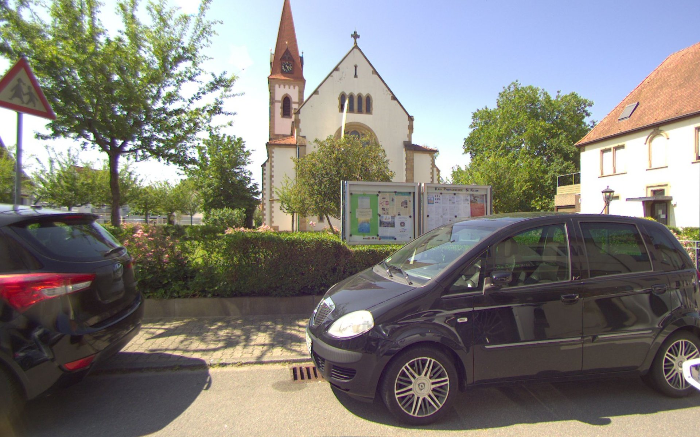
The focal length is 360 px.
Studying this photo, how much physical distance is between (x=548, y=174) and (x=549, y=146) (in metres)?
4.12

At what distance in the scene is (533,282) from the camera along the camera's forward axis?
3.58 meters

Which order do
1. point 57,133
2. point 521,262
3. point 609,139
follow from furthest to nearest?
point 609,139 > point 57,133 > point 521,262

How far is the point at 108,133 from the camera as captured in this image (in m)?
5.85

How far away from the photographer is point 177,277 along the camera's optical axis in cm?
559

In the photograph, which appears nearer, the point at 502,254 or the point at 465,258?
the point at 465,258

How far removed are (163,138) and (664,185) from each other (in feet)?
91.6

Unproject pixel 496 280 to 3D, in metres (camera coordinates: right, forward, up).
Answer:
(1.66, 4.15, -0.66)

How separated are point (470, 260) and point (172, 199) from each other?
108 ft

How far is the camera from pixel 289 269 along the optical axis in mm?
5697

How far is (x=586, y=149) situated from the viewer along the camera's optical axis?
28152 millimetres

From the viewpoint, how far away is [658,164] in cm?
2279

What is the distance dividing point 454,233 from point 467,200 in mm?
3296

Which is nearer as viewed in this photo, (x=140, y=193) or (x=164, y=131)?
(x=164, y=131)

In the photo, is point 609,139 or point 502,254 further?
point 609,139

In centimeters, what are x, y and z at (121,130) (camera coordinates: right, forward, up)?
(-347, 537, 130)

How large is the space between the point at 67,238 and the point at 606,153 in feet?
105

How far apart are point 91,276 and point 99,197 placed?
2392cm

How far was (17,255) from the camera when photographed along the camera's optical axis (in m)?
2.59

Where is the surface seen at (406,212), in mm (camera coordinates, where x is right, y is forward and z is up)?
(963, 6429, 155)

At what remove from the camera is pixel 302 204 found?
15.0 m

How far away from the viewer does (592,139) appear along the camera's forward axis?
2735 centimetres

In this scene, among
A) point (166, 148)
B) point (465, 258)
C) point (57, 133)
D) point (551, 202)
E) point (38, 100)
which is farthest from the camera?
point (551, 202)
